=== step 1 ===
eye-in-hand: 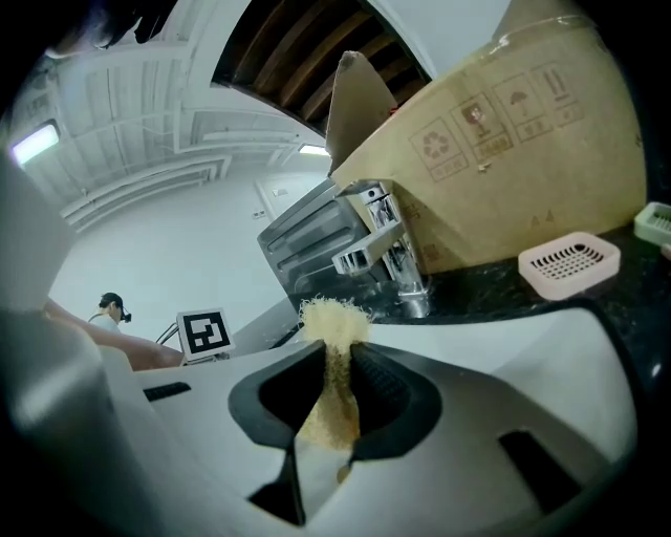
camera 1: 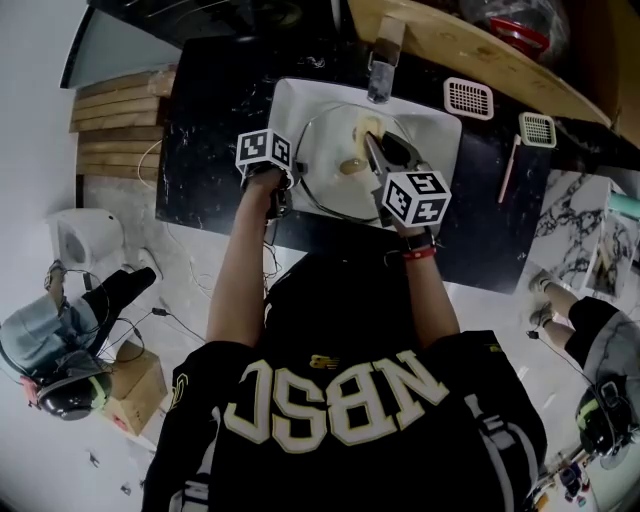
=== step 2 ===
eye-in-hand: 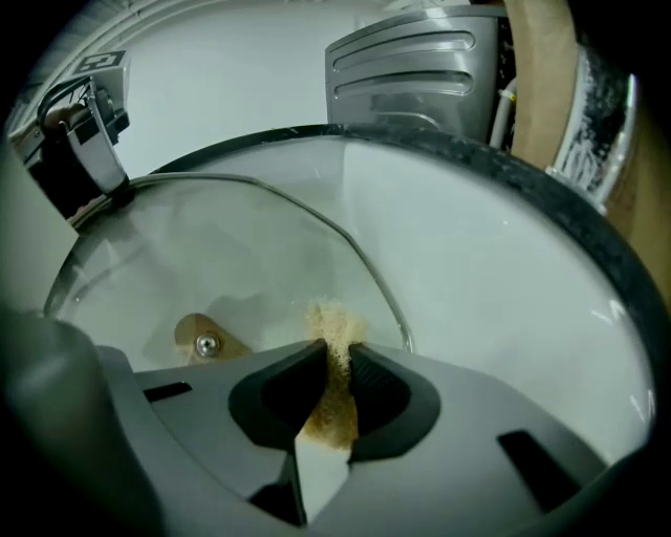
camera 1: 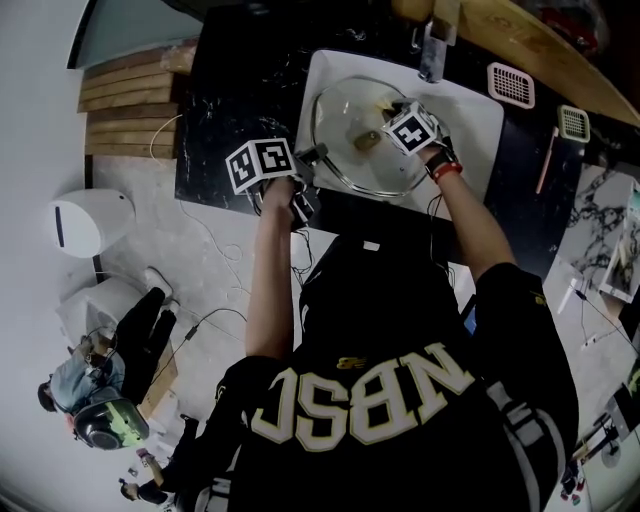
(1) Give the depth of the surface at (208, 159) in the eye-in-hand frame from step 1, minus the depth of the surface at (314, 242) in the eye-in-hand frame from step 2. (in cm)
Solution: 123
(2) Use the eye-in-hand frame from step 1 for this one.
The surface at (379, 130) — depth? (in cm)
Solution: 17
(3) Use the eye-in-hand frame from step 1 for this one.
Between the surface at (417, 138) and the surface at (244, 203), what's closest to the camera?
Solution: surface at (417, 138)
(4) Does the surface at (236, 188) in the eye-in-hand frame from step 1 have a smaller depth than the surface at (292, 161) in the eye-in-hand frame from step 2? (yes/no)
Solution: No
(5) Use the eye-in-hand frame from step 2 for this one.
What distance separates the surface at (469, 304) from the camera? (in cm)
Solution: 8
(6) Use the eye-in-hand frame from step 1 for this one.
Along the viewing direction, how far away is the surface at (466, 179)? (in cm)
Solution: 15
